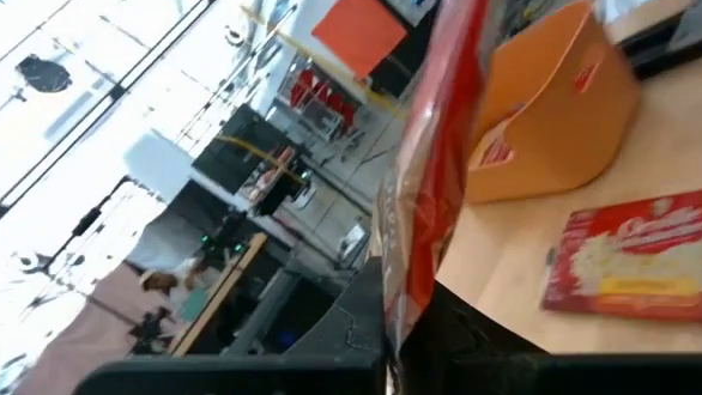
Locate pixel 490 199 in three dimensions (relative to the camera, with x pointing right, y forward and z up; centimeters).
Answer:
(18.7, 51.6, -0.2)

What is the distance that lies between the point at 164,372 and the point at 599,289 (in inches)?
13.18

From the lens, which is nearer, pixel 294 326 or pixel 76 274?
pixel 294 326

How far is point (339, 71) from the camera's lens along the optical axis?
4281mm

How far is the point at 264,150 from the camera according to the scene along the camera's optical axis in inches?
114.02

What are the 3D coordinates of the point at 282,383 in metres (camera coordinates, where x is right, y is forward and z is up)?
(-0.006, 0.035, -0.017)

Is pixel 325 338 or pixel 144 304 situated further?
pixel 144 304

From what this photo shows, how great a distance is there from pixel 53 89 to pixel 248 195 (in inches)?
67.98

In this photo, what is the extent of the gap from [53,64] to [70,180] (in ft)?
2.972

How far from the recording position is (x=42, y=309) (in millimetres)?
2880

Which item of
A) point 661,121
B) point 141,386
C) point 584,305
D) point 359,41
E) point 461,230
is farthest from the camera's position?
point 359,41

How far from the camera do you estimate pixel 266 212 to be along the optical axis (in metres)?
3.016

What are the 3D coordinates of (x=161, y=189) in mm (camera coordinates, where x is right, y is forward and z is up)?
(-1589, 3262, 65)

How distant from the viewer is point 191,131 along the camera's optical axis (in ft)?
11.275

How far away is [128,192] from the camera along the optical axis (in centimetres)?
316.3

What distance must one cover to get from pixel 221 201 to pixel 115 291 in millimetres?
1043

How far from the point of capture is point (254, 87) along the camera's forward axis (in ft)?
12.396

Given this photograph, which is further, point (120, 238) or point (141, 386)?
point (120, 238)

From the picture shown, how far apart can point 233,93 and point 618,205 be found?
12.225 ft

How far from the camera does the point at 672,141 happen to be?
0.348 metres

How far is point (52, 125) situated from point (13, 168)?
16.15 inches

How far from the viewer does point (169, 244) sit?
123.08 inches

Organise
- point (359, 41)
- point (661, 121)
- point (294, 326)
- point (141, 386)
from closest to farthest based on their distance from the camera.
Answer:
point (141, 386)
point (661, 121)
point (294, 326)
point (359, 41)
